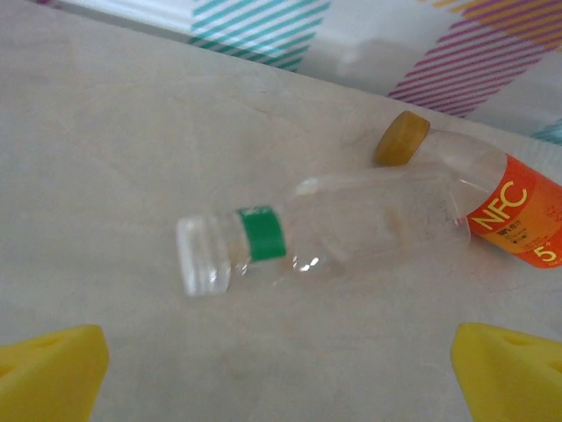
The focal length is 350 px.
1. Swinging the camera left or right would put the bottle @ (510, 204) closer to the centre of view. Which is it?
right
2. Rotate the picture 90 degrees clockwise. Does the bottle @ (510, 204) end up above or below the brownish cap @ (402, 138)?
below
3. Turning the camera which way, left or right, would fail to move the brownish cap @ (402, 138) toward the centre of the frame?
left
